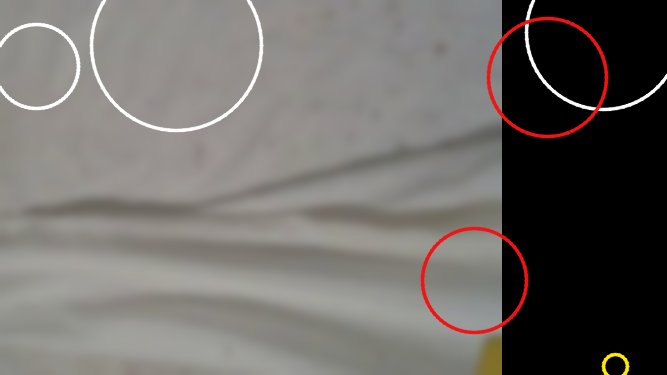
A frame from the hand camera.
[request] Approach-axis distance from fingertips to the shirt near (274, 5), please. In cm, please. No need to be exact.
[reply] roughly 19 centimeters
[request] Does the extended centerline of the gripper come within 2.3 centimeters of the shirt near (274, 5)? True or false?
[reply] false
